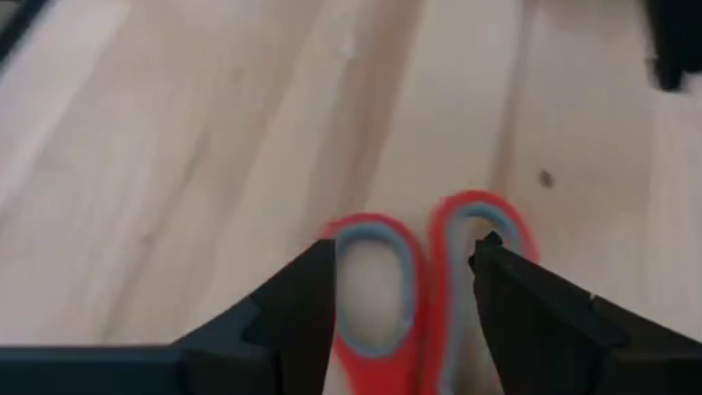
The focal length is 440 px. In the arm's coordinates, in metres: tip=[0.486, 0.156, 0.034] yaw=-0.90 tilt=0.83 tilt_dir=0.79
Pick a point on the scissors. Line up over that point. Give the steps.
Scissors: at (402, 374)
Spot straight below the gripper: (406, 288)
Offset right in the picture ≈ -0.003 m
Offset up in the picture ≈ -0.025 m
Picture right, in the arm's axes = (cos(yaw), sin(yaw)) = (cos(-0.90), sin(-0.90)) = (0.622, -0.783)
Picture up, in the arm's axes = (-sin(yaw), cos(yaw)) = (0.783, 0.622)
Move = offset right × picture right + offset up × picture up = -0.003 × (0.622, -0.783) + (-0.025) × (0.783, 0.622) = (-0.021, -0.013) m
Target = tip + move = (0.486, 0.156) + (-0.021, -0.013) = (0.465, 0.143) m
Length of the move = √((-0.021)² + (-0.013)²) = 0.025 m
Lined up before the move (within 0.02 m)? 0.025 ≥ 0.02, so no
